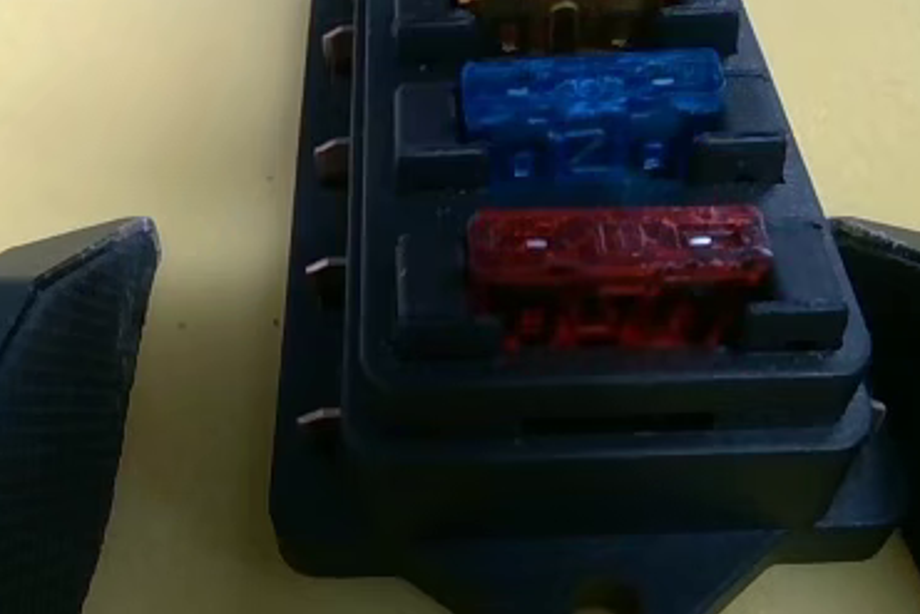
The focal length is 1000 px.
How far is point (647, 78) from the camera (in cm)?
8.7
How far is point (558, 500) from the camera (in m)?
0.078
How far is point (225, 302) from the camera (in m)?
0.107
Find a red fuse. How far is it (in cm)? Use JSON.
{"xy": [570, 277], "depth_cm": 7.2}
